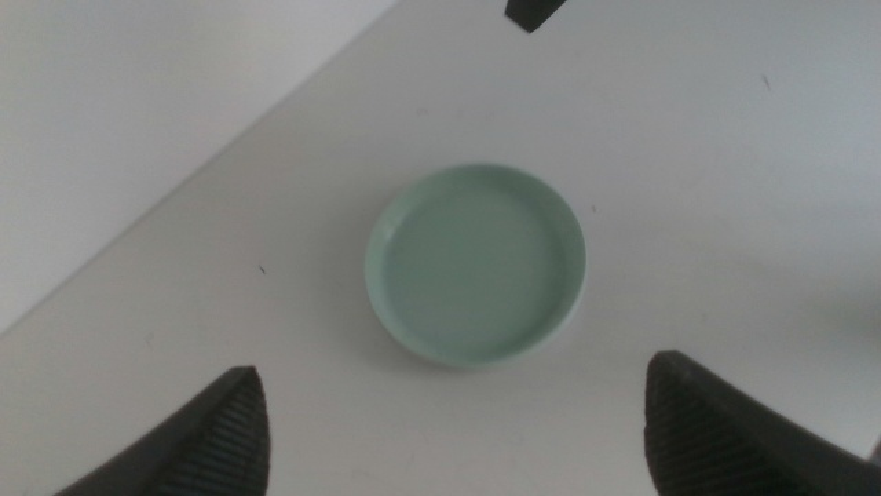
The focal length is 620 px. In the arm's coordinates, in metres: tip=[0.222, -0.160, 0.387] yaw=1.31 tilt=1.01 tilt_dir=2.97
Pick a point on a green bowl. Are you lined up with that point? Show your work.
Green bowl: at (476, 262)
Going straight down, the gripper lands: below the image
Offset right in the image ≈ -0.024 m
Offset up in the image ≈ 0.267 m
Image right, in the arm's axes = (cos(yaw), sin(yaw)) = (cos(1.31), sin(1.31)) = (0.258, 0.966)
Image up, in the arm's axes = (-sin(yaw), cos(yaw)) = (-0.966, 0.258)
Move = offset right * image right + offset up * image up = -0.024 * (0.258, 0.966) + 0.267 * (-0.966, 0.258) = (-0.264, 0.046) m
Goal = tip + move = (0.222, -0.160) + (-0.264, 0.046) = (-0.042, -0.114) m
Distance to move = sqrt((-0.264)^2 + 0.046^2) = 0.268 m
Lined up (within 0.02 m)? 0.268 >= 0.02, so no
